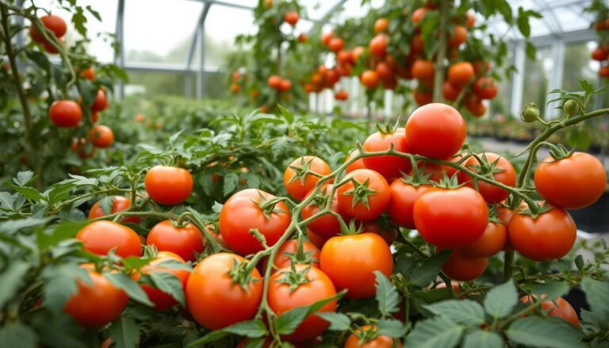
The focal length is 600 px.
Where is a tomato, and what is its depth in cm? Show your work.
Pixel: (356, 262)
Endpoints: (320, 264), (392, 261)
Size in pixels = sqrt((392 - 320)^2 + (264 - 261)^2) = 72 px
Real size ≈ 7.1 cm
Distance = focal length * real size / size in pixels = 600 * 7.1 / 72 = 59.2 cm
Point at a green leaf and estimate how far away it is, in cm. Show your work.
Pixel: (459, 311)
Endpoints: (423, 306), (484, 315)
Size in pixels = sqrt((484 - 423)^2 + (315 - 306)^2) = 62 px
Real size ≈ 5.2 cm
Distance = focal length * real size / size in pixels = 600 * 5.2 / 62 = 50.3 cm
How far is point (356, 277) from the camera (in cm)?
58.2
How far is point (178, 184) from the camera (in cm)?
74.5
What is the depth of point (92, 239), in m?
0.585
